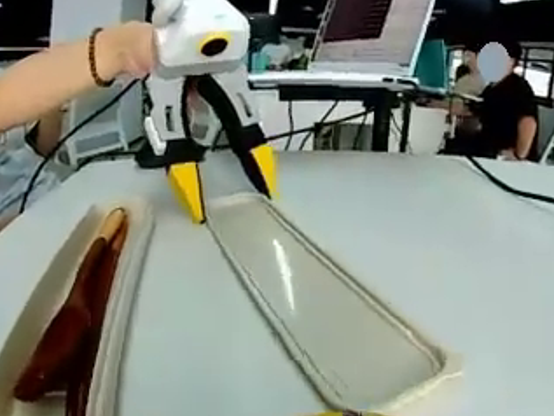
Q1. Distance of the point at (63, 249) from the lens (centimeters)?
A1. About 20.1 cm.

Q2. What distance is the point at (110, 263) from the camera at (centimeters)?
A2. The point at (110, 263) sits about 21.2 cm away.

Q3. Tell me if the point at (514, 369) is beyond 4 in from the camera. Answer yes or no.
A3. yes

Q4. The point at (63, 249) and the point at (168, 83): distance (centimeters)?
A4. About 16.4 cm, straight-line.

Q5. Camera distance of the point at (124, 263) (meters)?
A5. About 0.223 m.

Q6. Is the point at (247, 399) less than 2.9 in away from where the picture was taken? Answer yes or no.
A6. no

